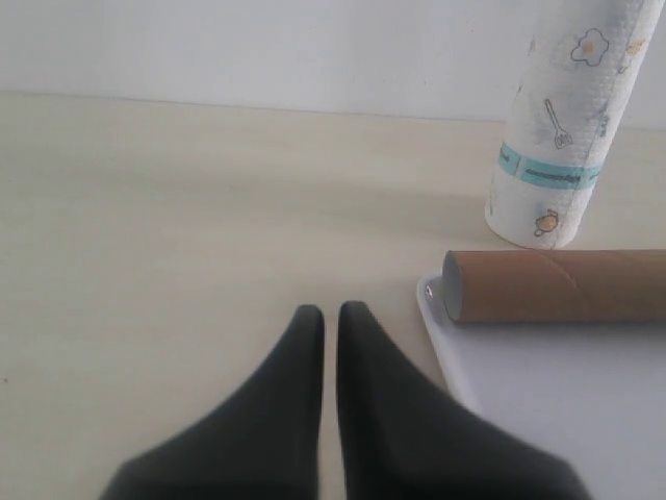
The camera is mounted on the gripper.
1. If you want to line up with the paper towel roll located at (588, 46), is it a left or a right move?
right
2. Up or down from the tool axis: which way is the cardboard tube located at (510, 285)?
down
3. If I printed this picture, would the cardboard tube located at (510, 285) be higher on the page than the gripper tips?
yes
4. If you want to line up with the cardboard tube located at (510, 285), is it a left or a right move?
right
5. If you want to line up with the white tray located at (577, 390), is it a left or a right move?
right
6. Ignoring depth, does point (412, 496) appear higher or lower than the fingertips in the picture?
lower
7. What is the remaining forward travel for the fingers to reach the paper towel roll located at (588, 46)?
0.279 m
